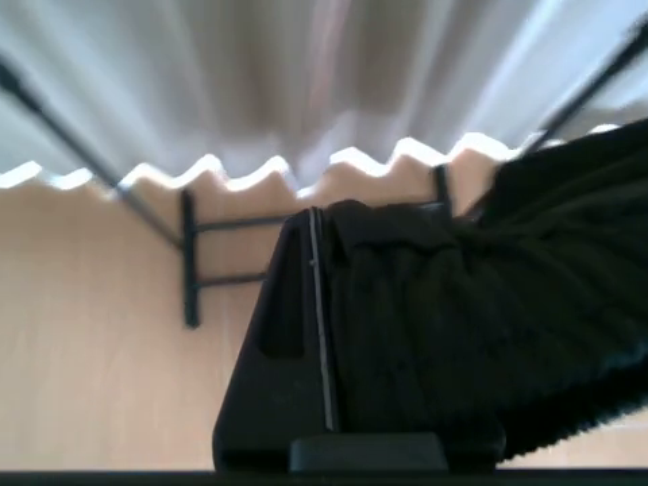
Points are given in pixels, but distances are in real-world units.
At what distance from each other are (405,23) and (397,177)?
0.554 meters

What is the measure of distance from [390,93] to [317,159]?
0.898ft

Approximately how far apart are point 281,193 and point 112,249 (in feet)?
1.707

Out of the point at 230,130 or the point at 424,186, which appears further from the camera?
the point at 424,186

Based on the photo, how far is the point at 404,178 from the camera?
134.3 centimetres

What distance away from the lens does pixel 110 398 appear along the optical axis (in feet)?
3.726

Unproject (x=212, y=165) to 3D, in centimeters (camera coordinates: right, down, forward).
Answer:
(-32.7, -22.9, 129.2)

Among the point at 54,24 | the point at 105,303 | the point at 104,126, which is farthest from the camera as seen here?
the point at 105,303

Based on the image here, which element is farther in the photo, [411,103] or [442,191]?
[442,191]

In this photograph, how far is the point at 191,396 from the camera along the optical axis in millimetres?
1149

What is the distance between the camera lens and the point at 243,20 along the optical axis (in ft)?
2.525

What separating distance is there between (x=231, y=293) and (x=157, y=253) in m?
0.252

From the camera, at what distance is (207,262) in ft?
4.122

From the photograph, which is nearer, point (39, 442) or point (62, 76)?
point (62, 76)

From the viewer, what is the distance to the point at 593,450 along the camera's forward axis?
45.30 inches

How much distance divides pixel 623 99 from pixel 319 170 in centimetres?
79.5

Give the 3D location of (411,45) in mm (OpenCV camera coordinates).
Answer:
(173, -396, 898)

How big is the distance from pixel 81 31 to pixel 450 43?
696mm

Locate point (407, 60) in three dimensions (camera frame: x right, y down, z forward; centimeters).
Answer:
(17.2, -38.1, 93.5)

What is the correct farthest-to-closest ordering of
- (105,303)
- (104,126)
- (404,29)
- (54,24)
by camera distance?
(105,303), (104,126), (404,29), (54,24)

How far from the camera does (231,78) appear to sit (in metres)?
0.892

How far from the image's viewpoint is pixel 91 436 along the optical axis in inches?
43.47

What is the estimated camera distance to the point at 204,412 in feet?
3.744
